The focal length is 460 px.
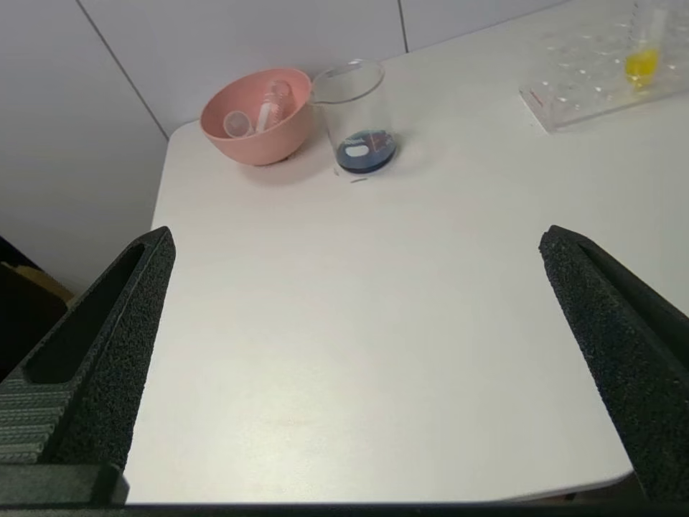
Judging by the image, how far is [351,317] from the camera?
0.435 m

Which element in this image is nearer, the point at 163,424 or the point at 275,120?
the point at 163,424

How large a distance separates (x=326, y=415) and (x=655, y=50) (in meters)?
0.476

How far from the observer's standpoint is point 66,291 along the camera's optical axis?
106.1 centimetres

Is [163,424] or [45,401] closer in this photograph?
[45,401]

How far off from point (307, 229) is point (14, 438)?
457mm

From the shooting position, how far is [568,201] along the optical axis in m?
0.450

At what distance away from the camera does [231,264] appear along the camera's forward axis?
51.5 cm

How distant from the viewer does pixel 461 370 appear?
0.380m

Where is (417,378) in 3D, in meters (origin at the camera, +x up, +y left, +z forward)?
(-0.099, -0.060, 0.384)

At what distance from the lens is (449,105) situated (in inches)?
22.68

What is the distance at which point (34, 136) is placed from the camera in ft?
2.310

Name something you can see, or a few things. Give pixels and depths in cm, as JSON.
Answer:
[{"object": "pink bowl", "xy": [260, 143], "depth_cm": 53.7}, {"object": "container", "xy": [356, 115], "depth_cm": 52.1}]

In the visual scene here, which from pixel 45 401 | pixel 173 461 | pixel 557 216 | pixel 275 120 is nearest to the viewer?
pixel 45 401

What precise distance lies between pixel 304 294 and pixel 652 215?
325 millimetres

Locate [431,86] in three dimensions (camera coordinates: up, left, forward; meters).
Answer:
(0.224, -0.113, 0.607)

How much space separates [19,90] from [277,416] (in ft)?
2.009

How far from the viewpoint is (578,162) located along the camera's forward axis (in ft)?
1.553
